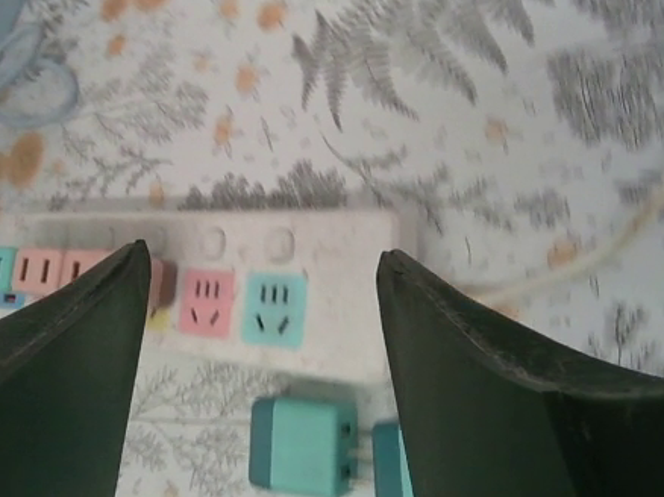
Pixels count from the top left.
In this photo, which way must the power strip travel vertically to reach the small teal cube-shaped plastic plug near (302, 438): up or down?
down
Would a rightward motion of the gripper carry it toward the small teal cube-shaped plastic plug? Write 1 for yes and 0 for no.
1
